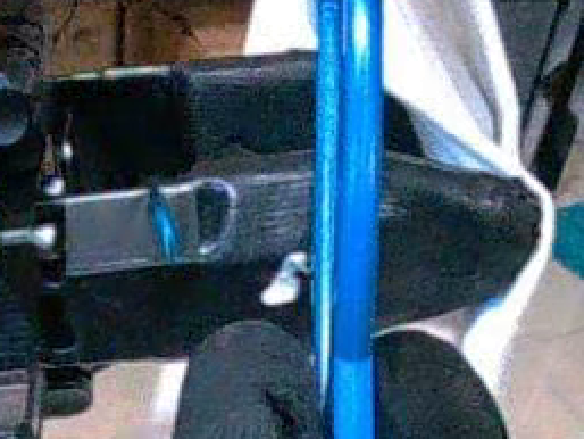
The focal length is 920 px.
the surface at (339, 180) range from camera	9.0 centimeters
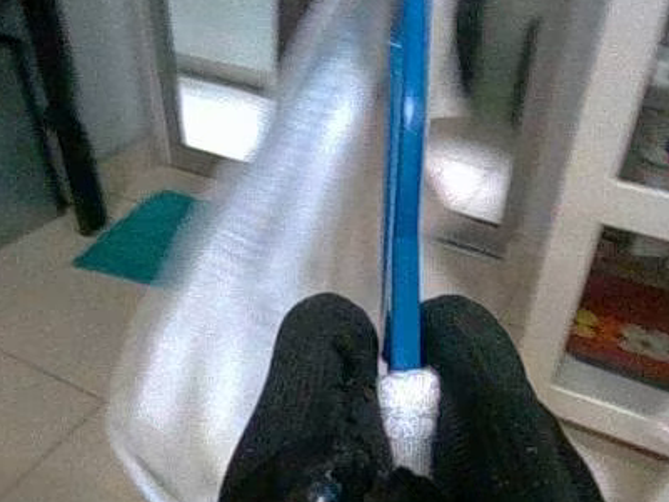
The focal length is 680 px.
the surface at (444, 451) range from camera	7.3 centimeters
